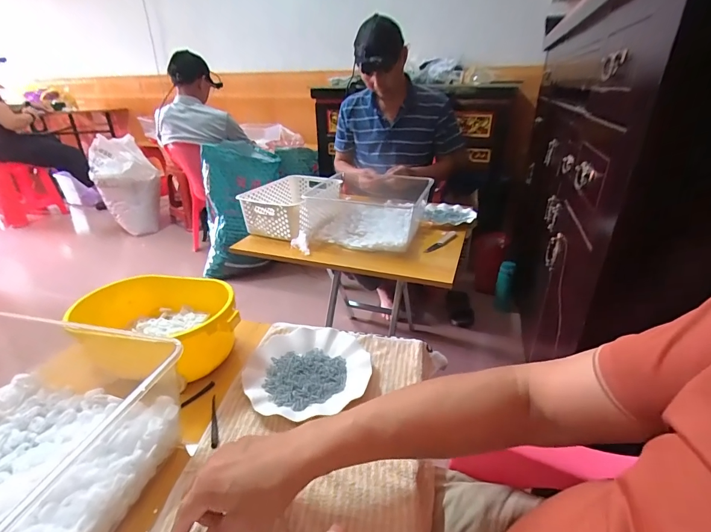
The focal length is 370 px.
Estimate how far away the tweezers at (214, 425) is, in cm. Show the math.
Edge pixels: (214, 395), (215, 449)
Real span across the line of sight ≈ 7.1 cm
Apparent span = √((215 - 214)² + (449 - 395)²) = 54 px
Depth = focal length · real span / apparent span = 370 · 7.1 / 54 = 48.6 cm
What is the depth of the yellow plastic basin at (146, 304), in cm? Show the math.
Edge pixels: (89, 292), (225, 360)
Real span across the line of sight ≈ 24.3 cm
Apparent span = √((225 - 89)² + (360 - 292)²) = 152 px
Depth = focal length · real span / apparent span = 370 · 24.3 / 152 = 59.2 cm
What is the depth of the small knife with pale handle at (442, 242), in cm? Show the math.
Edge pixels: (427, 252), (455, 231)
Real span across the line of sight ≈ 9.9 cm
Apparent span = √((455 - 427)² + (252 - 231)²) = 35 px
Depth = focal length · real span / apparent span = 370 · 9.9 / 35 = 104.7 cm
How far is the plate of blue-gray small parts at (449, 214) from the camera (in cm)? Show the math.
Edge pixels: (423, 212), (476, 218)
Real span across the line of sight ≈ 17.7 cm
Apparent span = √((476 - 423)² + (218 - 212)²) = 53 px
Depth = focal length · real span / apparent span = 370 · 17.7 / 53 = 123.6 cm
